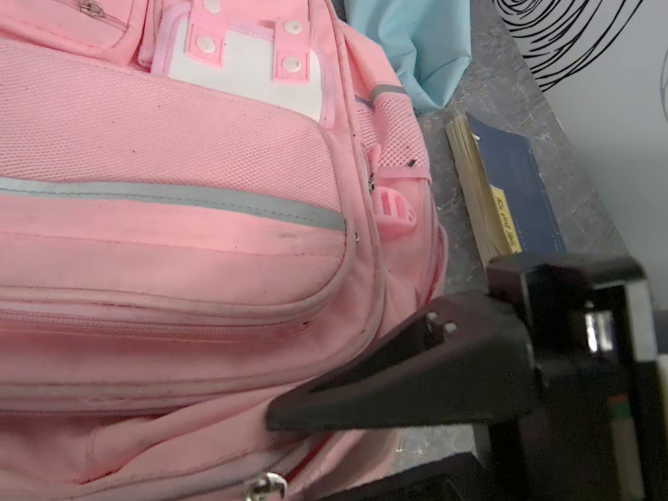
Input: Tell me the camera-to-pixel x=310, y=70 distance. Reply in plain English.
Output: Around 30.1 centimeters.
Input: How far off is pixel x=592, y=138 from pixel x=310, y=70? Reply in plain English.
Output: I get 52.8 centimeters.
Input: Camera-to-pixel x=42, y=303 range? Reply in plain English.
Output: Estimated at 14.5 centimeters.
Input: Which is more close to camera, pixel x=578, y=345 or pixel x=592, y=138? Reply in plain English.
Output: Going with pixel x=578, y=345.
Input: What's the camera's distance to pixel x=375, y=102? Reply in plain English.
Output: Approximately 33.1 centimeters.
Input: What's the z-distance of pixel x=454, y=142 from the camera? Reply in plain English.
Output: About 49.4 centimeters from the camera.
